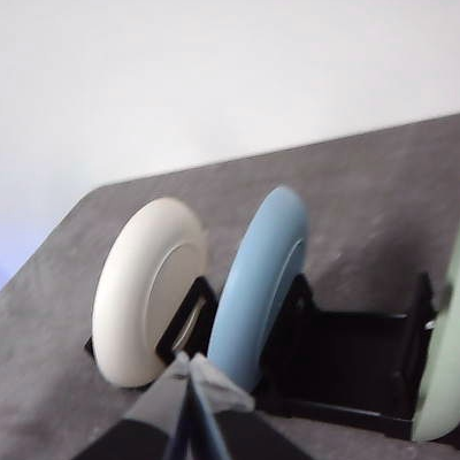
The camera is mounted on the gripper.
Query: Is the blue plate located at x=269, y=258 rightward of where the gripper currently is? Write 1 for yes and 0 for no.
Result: 1
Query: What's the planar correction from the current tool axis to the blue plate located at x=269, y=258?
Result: 5.8 cm right, 5.4 cm down
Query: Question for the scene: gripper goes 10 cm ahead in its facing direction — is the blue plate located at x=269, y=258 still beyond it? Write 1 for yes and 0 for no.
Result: 1
